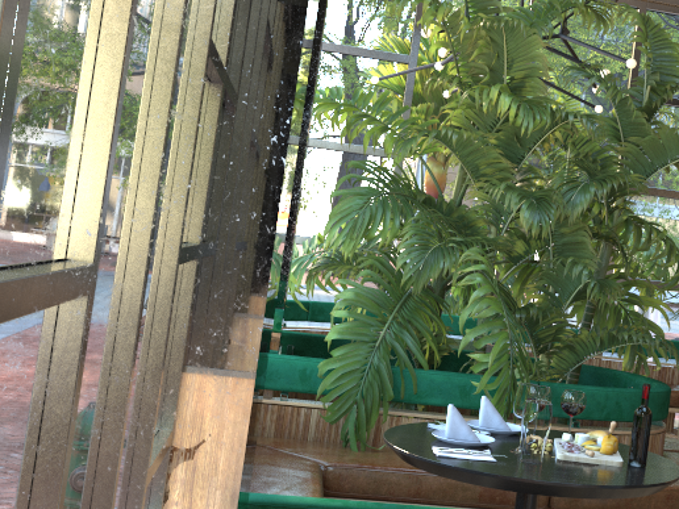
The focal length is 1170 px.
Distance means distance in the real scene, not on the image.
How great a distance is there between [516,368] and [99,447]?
4.20m

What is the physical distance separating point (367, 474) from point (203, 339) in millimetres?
3539

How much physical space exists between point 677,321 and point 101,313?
29.5 feet

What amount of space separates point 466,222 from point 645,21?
165cm

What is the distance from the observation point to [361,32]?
32.5ft

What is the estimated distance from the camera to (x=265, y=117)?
1.70 metres

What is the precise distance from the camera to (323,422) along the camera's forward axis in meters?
5.63

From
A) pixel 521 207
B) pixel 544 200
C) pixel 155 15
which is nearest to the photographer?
pixel 155 15

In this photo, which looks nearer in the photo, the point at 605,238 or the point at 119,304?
the point at 119,304

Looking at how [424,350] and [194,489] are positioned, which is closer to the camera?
[194,489]

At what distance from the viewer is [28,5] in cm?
169

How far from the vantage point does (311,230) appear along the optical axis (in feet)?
32.7

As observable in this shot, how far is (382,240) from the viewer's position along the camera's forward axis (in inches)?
226

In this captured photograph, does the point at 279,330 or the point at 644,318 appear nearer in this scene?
the point at 279,330

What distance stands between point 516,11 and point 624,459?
11.5 ft

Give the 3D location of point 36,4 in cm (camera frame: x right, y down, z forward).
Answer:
(-41, -34, 169)

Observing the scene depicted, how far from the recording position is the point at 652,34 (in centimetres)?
648

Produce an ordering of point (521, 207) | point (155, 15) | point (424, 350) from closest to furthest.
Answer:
point (155, 15)
point (521, 207)
point (424, 350)

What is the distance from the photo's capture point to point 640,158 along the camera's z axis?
6305 millimetres

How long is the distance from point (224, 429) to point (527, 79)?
4827 millimetres

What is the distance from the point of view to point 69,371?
5.60 ft

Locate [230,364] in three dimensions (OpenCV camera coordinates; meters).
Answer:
(-0.15, 0.15, 1.71)

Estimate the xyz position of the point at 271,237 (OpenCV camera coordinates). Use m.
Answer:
(-0.09, -0.03, 1.71)
